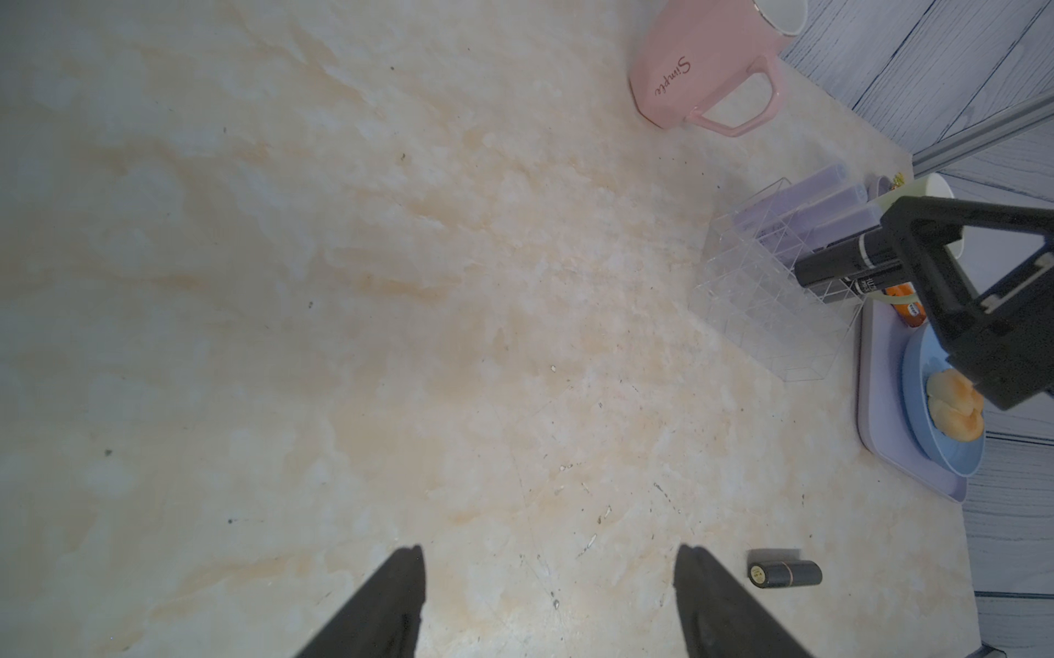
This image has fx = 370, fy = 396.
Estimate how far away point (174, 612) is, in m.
0.155
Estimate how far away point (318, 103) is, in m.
0.208
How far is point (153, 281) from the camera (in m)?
0.166
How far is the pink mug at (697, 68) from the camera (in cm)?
27.9
